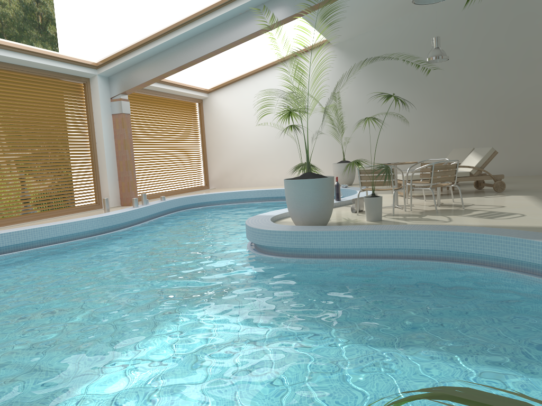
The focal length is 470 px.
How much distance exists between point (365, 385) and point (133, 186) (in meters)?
9.74

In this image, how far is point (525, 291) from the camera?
377cm

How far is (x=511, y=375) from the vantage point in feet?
8.00

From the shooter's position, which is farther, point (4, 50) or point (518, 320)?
point (4, 50)

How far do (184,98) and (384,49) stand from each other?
6159 mm

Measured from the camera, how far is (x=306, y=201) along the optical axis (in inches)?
231

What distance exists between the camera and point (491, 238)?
4464 mm

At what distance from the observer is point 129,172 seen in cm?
1117

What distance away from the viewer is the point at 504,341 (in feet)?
9.37

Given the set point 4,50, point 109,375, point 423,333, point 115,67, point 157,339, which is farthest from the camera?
point 115,67

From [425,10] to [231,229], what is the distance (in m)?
9.05

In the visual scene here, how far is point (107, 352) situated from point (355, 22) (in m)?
11.5

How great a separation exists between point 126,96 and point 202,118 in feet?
15.4

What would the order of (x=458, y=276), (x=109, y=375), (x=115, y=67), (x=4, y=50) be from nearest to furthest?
(x=109, y=375)
(x=458, y=276)
(x=4, y=50)
(x=115, y=67)

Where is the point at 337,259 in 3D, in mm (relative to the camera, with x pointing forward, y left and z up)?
(5303, -756, -643)

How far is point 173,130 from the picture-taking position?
14441 millimetres

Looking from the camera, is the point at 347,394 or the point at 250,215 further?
the point at 250,215

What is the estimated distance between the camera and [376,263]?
505 cm

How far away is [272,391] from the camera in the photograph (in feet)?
7.97

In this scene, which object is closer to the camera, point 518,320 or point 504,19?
point 518,320

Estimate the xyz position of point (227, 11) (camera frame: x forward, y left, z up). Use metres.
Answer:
(9.39, 0.86, 3.84)

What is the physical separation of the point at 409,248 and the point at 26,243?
5.85 m

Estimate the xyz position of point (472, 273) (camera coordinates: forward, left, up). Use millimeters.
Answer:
(4388, -1883, -661)
